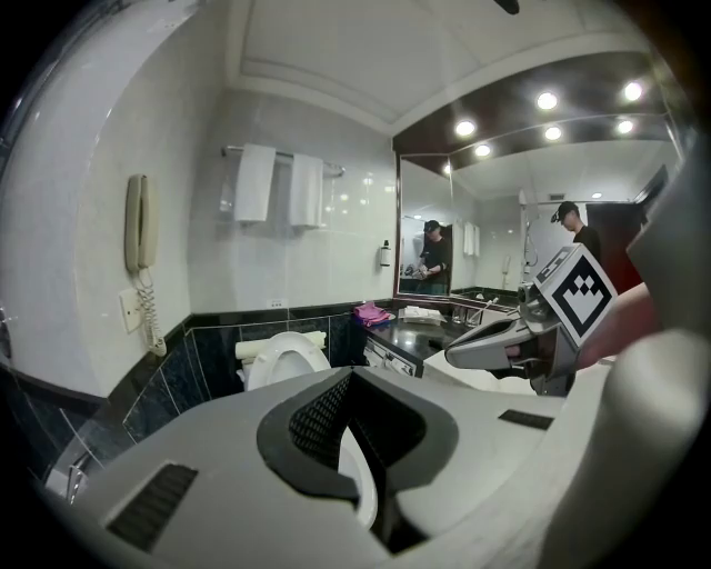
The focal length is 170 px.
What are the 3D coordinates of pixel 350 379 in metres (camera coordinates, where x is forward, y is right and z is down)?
(0.099, -0.002, 0.062)

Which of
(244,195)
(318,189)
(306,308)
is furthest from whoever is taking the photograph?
(306,308)

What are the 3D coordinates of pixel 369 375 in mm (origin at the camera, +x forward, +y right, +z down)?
(94, 10, 56)

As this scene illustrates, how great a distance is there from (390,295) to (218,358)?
1.066m

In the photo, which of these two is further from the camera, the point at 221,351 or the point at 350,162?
the point at 350,162

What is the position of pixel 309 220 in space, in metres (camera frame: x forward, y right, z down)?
(0.700, -0.191, -0.271)

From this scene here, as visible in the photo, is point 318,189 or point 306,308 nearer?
point 318,189

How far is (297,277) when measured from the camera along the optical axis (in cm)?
80.8

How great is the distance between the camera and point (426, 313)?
3.039ft

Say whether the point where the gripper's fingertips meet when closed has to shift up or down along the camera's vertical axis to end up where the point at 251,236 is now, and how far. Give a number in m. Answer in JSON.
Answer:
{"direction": "up", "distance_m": 0.262}

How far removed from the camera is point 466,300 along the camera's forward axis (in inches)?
36.55

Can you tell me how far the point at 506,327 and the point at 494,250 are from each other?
221.1 centimetres

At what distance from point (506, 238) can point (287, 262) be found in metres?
2.303

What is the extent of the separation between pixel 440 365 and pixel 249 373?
2.442 feet

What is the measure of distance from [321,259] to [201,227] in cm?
58.4

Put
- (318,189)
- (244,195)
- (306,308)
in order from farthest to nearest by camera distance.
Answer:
(306,308)
(318,189)
(244,195)

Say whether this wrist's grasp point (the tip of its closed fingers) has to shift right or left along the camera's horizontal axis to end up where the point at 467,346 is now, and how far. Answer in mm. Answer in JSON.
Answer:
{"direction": "right", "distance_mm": 120}

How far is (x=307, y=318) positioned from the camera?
2.809 feet

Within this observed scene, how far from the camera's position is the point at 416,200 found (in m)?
1.071

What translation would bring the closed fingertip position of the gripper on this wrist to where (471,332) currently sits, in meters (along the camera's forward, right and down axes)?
(0.082, 0.150, 0.014)

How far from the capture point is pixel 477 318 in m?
0.838

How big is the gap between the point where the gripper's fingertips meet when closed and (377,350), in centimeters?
72.0

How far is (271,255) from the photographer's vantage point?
0.734 meters

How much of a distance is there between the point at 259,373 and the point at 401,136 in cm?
163.6

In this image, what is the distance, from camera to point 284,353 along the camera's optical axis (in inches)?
24.47

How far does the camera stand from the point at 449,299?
1019 mm

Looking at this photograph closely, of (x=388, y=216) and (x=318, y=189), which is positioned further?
(x=388, y=216)
